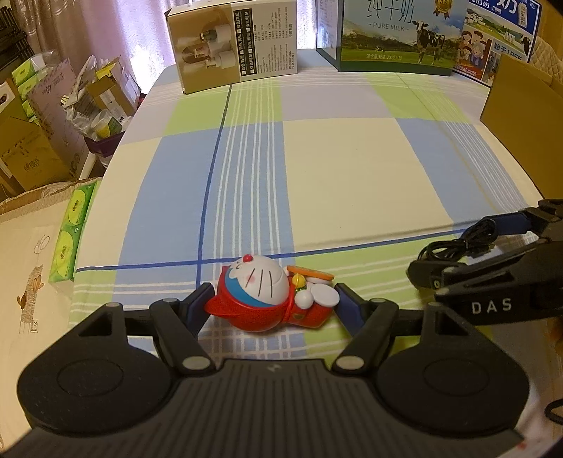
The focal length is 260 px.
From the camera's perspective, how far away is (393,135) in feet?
0.88

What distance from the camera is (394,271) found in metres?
0.18

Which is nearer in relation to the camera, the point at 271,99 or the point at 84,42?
the point at 271,99

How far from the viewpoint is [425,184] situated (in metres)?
0.22

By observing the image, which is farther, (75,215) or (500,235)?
(75,215)

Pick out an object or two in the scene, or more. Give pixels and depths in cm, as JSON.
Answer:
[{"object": "checked cloth", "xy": [334, 169], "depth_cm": 23.8}, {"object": "cow", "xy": [431, 41], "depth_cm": 32.4}, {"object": "tan printed carton", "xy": [234, 42], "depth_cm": 29.7}]

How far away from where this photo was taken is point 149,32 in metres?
0.92

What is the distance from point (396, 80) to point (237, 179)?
1.088 feet

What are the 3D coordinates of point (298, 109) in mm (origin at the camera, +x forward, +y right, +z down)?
(301, 28, -142)

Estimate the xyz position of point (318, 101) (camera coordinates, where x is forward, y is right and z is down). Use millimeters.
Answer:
(311, 56, -159)

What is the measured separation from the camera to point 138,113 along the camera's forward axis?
1.067 feet

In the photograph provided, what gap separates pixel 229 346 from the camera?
0.506ft

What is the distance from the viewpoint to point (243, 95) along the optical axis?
1.076 ft

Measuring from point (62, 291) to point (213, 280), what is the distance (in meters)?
0.46

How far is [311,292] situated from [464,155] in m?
0.27

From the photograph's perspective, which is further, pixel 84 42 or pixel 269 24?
pixel 84 42

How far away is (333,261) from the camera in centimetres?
18.6

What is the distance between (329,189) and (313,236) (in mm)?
52
